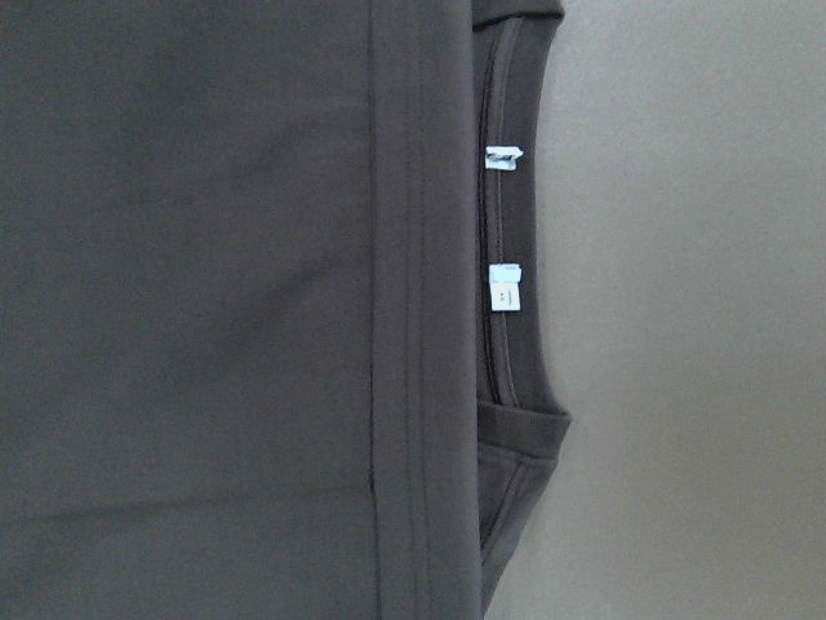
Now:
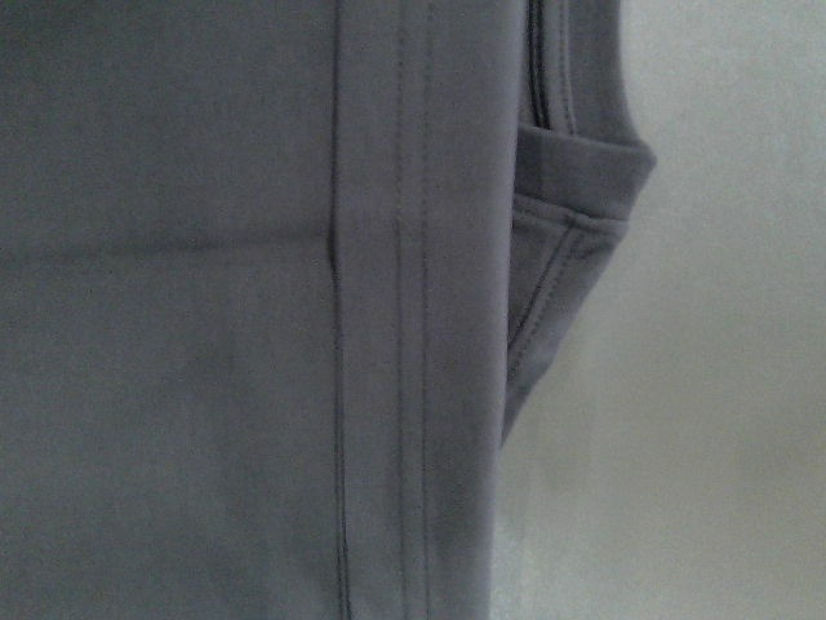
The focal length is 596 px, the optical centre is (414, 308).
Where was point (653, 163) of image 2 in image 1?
[570, 422]
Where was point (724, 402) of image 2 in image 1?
[644, 581]
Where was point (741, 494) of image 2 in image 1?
out of view
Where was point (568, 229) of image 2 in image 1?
[518, 465]
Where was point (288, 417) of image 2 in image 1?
[343, 587]
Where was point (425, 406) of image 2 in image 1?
[428, 582]
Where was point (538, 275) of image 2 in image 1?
[500, 495]
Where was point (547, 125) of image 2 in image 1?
[500, 401]
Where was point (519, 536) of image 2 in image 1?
out of view
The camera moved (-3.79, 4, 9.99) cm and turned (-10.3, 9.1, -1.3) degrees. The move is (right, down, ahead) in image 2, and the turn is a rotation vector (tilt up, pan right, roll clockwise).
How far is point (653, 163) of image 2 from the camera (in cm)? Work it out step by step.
Match in image 1: (570, 422)
Lens distortion: small
With the camera's turn undone = (570, 422) rotated by (10.3, -9.1, 1.3) degrees = (469, 314)
Shift in x = 469 - 653 = -184 px
Pixels from centre = 469 - 414 = 55 px
Depth = (focal length * move right - pixels from centre * move ahead) / shift = (596 * (-3.79) - 55 * 9.99) / (-184) = (-2258.84 - 549.45) / (-184) = -2808.29 / (-184) = 15.3 cm
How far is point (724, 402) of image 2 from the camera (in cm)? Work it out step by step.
Match in image 1: (644, 581)
Lens distortion: small
With the camera's turn undone = (644, 581) rotated by (10.3, -9.1, 1.3) degrees = (526, 455)
Shift in x = 526 - 724 = -198 px
Pixels from centre = 526 - 414 = 112 px
Depth = (focal length * move right - pixels from centre * move ahead) / shift = (596 * (-3.79) - 112 * 9.99) / (-198) = (-2258.84 - 1118.88) / (-198) = -3377.72 / (-198) = 17.1 cm
